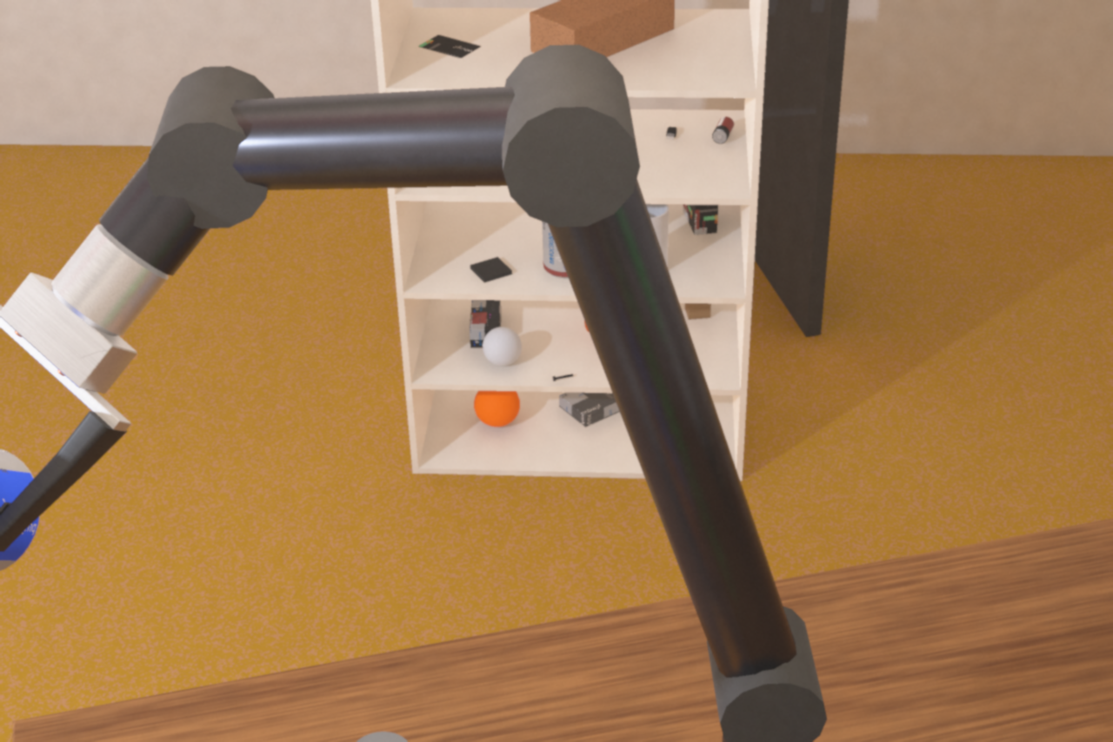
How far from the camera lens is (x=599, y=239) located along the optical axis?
31.85 inches

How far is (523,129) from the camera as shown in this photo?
2.503ft

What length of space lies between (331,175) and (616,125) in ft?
0.55

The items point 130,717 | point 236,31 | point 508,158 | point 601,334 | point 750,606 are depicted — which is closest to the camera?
point 508,158

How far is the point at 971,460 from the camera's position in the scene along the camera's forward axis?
2.94 meters

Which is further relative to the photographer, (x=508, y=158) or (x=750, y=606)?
(x=750, y=606)

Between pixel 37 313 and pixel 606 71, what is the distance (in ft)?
1.10

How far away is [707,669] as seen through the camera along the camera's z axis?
124.4 centimetres

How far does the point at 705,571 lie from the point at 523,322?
2.06 metres

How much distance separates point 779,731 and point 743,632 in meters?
0.08

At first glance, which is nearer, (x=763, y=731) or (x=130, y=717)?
(x=763, y=731)

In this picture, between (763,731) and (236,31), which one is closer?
(763,731)

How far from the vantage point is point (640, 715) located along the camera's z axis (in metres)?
1.21

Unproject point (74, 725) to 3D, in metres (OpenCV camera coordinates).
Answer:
(-0.349, 0.256, 1.211)

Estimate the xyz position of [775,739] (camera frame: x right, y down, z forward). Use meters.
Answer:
(0.131, 0.220, 1.000)

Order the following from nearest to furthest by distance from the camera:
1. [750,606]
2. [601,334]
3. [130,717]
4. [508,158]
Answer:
[508,158]
[601,334]
[750,606]
[130,717]

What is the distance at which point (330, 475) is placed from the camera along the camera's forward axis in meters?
2.95

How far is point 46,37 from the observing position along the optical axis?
12.673ft

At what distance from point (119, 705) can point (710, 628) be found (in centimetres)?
49.2

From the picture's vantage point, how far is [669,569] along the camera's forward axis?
8.947 ft

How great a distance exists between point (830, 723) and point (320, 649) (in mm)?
1513

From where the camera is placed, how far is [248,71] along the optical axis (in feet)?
12.73

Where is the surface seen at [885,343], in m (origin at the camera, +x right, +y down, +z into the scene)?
(0.639, -0.053, 3.252)
